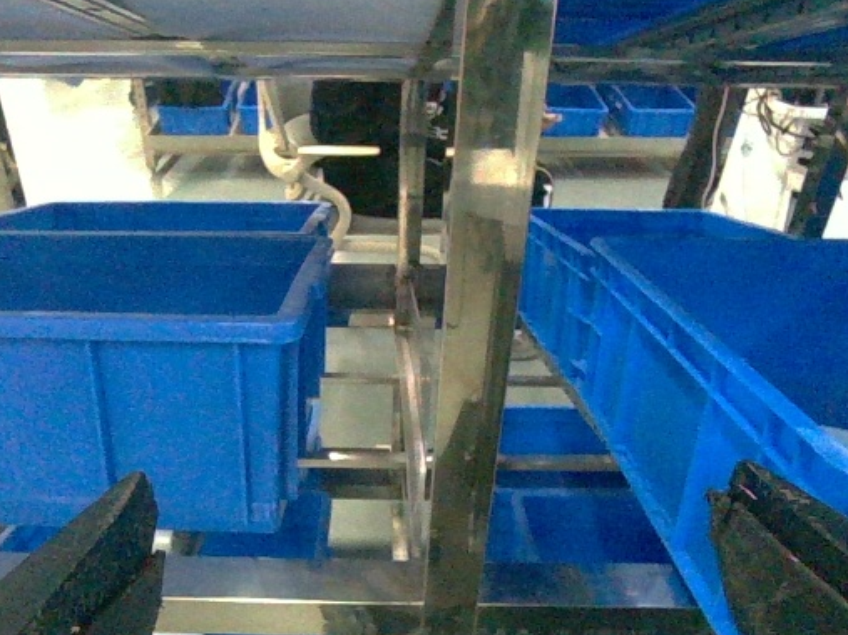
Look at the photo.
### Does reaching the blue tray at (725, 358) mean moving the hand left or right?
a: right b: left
a

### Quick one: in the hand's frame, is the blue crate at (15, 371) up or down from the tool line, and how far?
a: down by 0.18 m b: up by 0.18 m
a

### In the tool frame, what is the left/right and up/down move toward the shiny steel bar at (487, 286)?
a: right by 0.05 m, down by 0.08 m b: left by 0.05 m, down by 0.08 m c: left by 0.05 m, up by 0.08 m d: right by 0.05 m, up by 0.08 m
a

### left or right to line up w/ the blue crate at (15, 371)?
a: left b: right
a

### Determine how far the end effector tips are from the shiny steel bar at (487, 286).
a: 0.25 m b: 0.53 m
a

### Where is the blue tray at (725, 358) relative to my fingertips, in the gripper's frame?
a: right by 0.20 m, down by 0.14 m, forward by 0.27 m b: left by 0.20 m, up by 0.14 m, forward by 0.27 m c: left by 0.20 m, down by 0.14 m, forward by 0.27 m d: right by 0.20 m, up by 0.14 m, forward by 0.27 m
a

